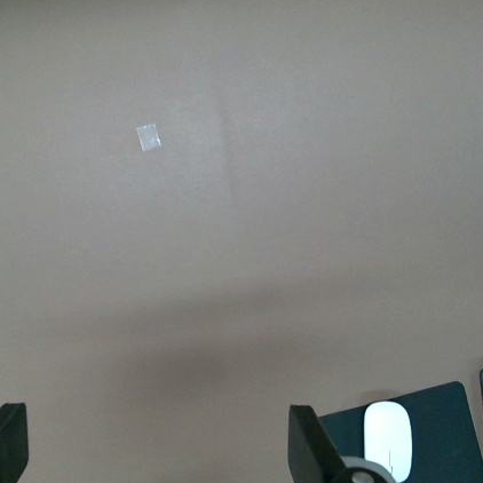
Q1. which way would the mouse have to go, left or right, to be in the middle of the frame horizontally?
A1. Left.

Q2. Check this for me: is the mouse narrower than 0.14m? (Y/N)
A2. Y.

